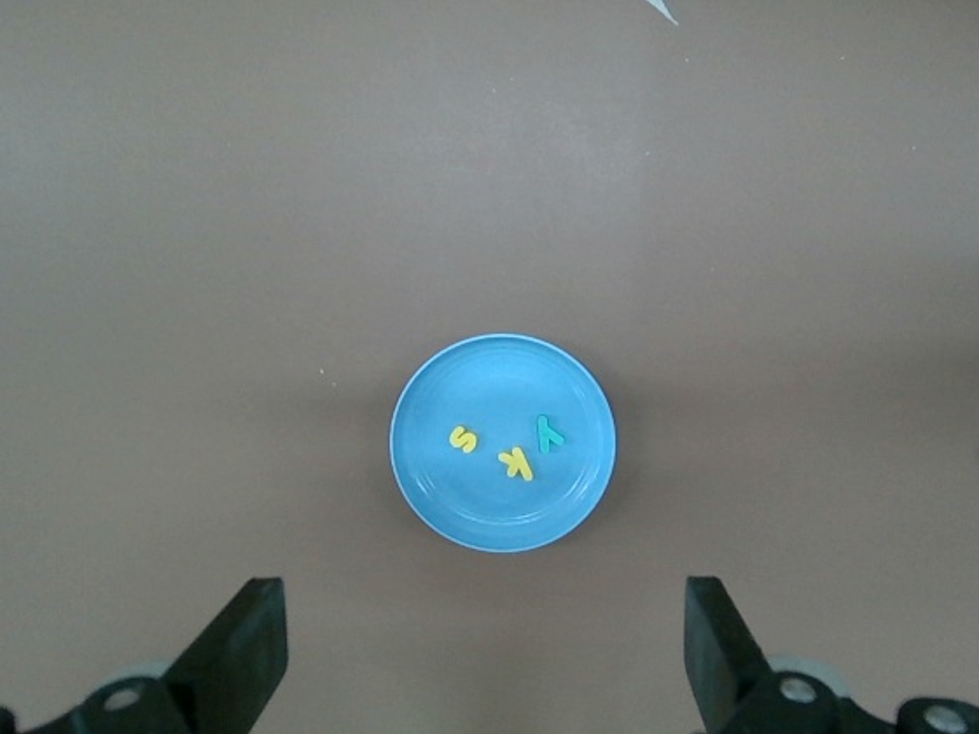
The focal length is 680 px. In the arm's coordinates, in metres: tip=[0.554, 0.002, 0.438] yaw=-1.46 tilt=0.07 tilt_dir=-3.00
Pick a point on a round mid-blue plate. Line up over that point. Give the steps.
Round mid-blue plate: pixel (502, 443)
Going straight down, the gripper lands at: (517, 326)
Error right in the image ≈ -0.016 m
Error up in the image ≈ -0.104 m
Image right, in the arm's axes = (cos(yaw), sin(yaw)) = (cos(-1.46), sin(-1.46)) = (0.111, -0.994)
Image up, in the arm's axes = (-sin(yaw), cos(yaw)) = (0.994, 0.111)
Move = error right × image right + error up × image up = -0.016 × (0.111, -0.994) + (-0.104) × (0.994, 0.111) = (-0.105, 0.004) m
New position = tip + move = (0.554, 0.002) + (-0.105, 0.004) = (0.449, 0.006) m
Length of the move = √((-0.105)² + 0.004²) = 0.105 m
Lined up to begin with (within 0.02 m)? 0.105 ≥ 0.02, so no
